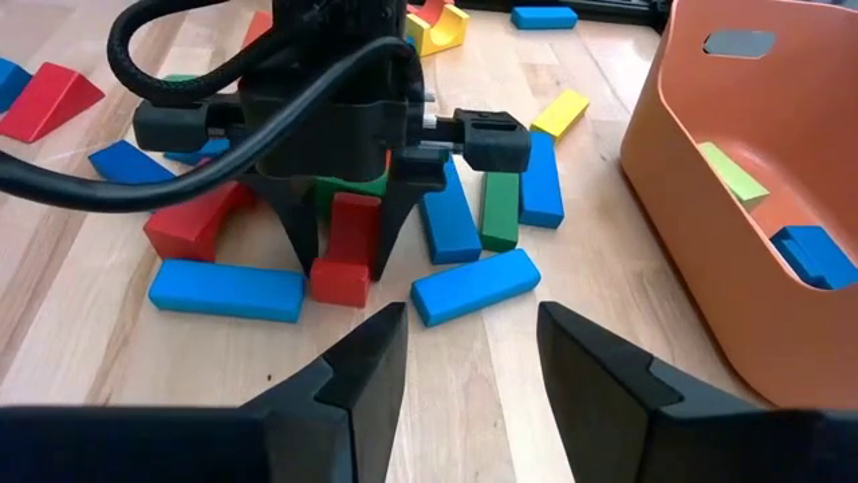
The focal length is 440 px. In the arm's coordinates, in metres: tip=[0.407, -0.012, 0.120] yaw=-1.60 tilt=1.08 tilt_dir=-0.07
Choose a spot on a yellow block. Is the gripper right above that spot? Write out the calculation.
Yellow block: pixel (567, 108)
Where the gripper would land: (433, 454)
Offset right in the picture ≈ 0.113 m
Offset up in the picture ≈ 0.278 m
Picture right, in the arm's axes = (cos(yaw), sin(yaw)) = (cos(-1.60), sin(-1.60)) = (-0.029, -1.000)
Picture up, in the arm's axes = (-sin(yaw), cos(yaw)) = (1.000, -0.029)
Move = offset right × picture right + offset up × picture up = 0.113 × (-0.029, -1.000) + 0.278 × (1.000, -0.029) = (0.275, -0.121) m
Goal = tip + move = (0.407, -0.012) + (0.275, -0.121) = (0.682, -0.133) m
Length of the move = √(0.275² + (-0.121)²) = 0.300 m
Lined up (within 0.02 m)? 0.300 ≥ 0.02, so no
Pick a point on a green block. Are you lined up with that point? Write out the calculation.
Green block: pixel (499, 219)
Where the gripper would land: (433, 454)
Offset right in the picture ≈ 0.040 m
Offset up in the picture ≈ 0.138 m
Picture right, in the arm's axes = (cos(yaw), sin(yaw)) = (cos(-1.60), sin(-1.60)) = (-0.029, -1.000)
Picture up, in the arm's axes = (-sin(yaw), cos(yaw)) = (1.000, -0.029)
Move = offset right × picture right + offset up × picture up = 0.040 × (-0.029, -1.000) + 0.138 × (1.000, -0.029) = (0.137, -0.044) m
Goal = tip + move = (0.407, -0.012) + (0.137, -0.044) = (0.544, -0.056) m
Length of the move = √(0.137² + (-0.044)²) = 0.144 m
Lined up (within 0.02 m)? 0.144 ≥ 0.02, so no
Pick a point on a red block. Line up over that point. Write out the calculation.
Red block: pixel (60, 93)
Where the gripper would land: (433, 454)
Offset right in the picture ≈ -0.261 m
Offset up in the picture ≈ 0.212 m
Picture right, in the arm's axes = (cos(yaw), sin(yaw)) = (cos(-1.60), sin(-1.60)) = (-0.029, -1.000)
Picture up, in the arm's axes = (-sin(yaw), cos(yaw)) = (1.000, -0.029)
Move = offset right × picture right + offset up × picture up = -0.261 × (-0.029, -1.000) + 0.212 × (1.000, -0.029) = (0.220, 0.255) m
Goal = tip + move = (0.407, -0.012) + (0.220, 0.255) = (0.627, 0.243) m
Length of the move = √(0.220² + 0.255²) = 0.337 m
Already lined up (within 0.02 m)? 0.337 ≥ 0.02, so no
